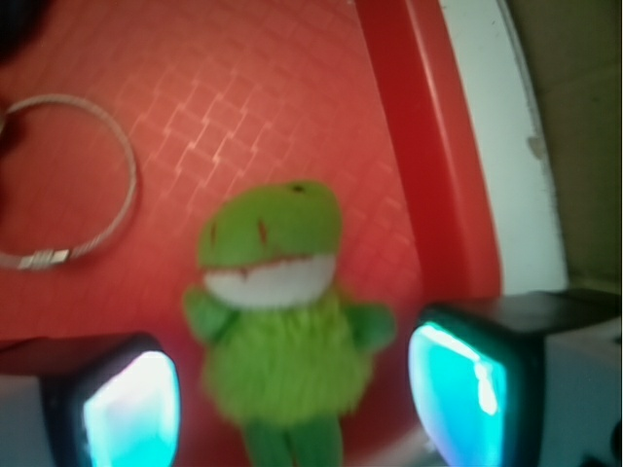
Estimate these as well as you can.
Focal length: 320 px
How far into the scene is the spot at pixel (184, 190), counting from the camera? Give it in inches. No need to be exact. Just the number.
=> 4
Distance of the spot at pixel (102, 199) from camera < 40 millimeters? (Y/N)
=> N
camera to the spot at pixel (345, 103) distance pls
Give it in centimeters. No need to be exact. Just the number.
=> 10
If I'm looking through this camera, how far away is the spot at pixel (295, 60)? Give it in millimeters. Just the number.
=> 95
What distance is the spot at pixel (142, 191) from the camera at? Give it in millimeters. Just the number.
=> 93
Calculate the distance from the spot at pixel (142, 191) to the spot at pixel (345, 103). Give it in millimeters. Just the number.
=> 66
